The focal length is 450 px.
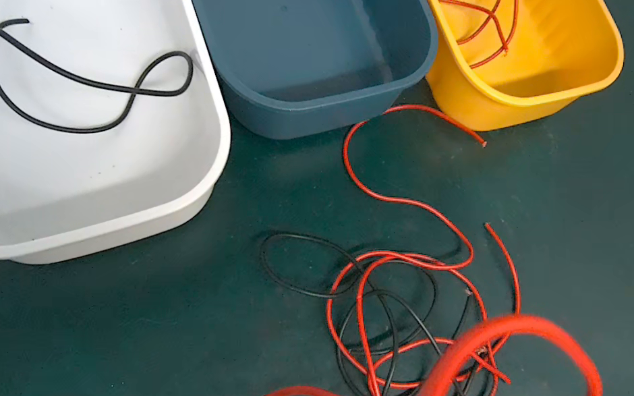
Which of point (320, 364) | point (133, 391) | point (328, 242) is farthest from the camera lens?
point (328, 242)

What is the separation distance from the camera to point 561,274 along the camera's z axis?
0.359 m

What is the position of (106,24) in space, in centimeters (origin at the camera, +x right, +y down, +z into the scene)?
(-15.5, -12.0, 35.8)

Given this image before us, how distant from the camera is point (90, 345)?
28.4 cm

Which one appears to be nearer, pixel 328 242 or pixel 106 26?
pixel 328 242

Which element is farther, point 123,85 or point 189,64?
point 123,85

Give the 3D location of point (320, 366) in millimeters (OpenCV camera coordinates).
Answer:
(3, 106, 302)

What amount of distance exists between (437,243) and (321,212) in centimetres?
9.4

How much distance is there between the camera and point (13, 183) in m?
0.307

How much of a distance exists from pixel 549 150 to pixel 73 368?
1.314 ft

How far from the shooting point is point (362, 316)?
30.2 centimetres

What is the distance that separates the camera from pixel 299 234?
1.080ft

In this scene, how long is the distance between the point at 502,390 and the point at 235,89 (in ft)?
0.885

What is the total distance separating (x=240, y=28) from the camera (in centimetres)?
38.0

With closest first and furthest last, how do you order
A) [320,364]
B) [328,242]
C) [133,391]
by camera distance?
1. [133,391]
2. [320,364]
3. [328,242]

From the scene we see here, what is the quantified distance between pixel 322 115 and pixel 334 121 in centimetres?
2.5

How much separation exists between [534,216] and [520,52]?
0.514ft

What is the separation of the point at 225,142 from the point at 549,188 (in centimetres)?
28.1

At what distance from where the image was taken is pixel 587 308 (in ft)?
1.157

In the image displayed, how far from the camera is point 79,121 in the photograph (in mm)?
329

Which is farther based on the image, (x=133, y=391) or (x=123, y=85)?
(x=123, y=85)

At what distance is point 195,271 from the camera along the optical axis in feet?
1.016

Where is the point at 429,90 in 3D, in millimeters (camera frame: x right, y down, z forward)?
(100, -88, 398)
